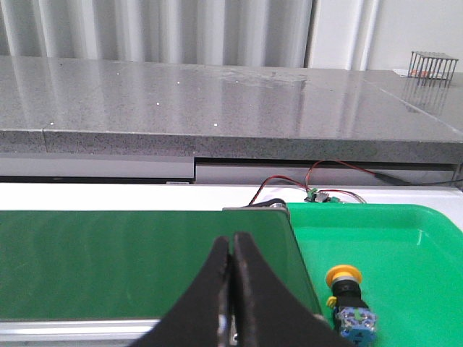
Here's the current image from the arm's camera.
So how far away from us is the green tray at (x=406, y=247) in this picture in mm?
470 millimetres
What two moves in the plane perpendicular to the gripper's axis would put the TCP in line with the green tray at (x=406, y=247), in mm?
right: 226 millimetres; down: 195 millimetres
